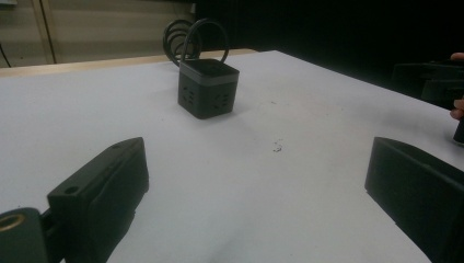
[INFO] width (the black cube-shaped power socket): 73 millimetres.
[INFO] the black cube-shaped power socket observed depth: 271 millimetres.
